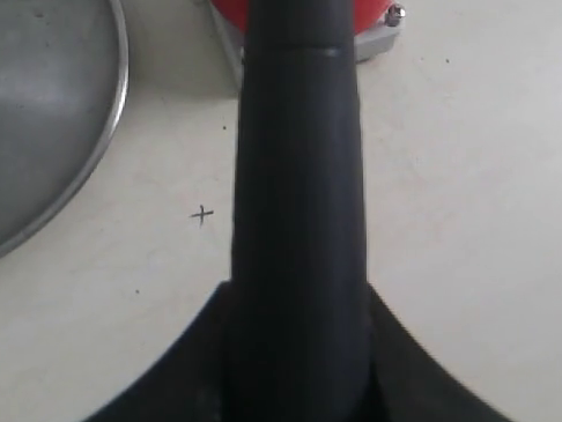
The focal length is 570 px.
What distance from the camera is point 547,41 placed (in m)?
0.298

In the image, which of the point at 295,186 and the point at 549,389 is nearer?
the point at 295,186

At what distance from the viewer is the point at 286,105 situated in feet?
0.254

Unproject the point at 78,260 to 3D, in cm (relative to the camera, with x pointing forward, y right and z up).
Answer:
(25.3, -8.8, -2.1)

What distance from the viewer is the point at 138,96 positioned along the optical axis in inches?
10.59

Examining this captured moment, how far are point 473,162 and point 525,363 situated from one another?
0.096 metres

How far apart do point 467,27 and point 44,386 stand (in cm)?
26.3

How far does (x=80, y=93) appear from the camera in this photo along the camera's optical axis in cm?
26.1

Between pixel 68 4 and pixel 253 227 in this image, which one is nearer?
pixel 253 227

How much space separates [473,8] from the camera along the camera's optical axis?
0.297 metres

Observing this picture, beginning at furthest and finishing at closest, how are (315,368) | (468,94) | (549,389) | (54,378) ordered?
(468,94), (549,389), (54,378), (315,368)

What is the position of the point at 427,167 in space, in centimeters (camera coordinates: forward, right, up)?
(27.8, 7.2, 2.2)

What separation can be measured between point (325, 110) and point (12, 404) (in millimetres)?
220

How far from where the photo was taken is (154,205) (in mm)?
261

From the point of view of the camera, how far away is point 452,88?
28.7 cm

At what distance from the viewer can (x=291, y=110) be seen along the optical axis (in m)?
0.077

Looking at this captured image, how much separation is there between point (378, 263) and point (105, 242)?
0.124m

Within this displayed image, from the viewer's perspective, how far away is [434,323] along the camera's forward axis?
10.42 inches

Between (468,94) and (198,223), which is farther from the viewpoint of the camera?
(468,94)

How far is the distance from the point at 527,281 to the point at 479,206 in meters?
0.041

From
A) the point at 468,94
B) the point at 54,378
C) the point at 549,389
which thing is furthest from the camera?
the point at 468,94

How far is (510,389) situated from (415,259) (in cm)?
7.0

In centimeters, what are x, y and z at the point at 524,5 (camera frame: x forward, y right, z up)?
(30.0, 13.2, 11.1)
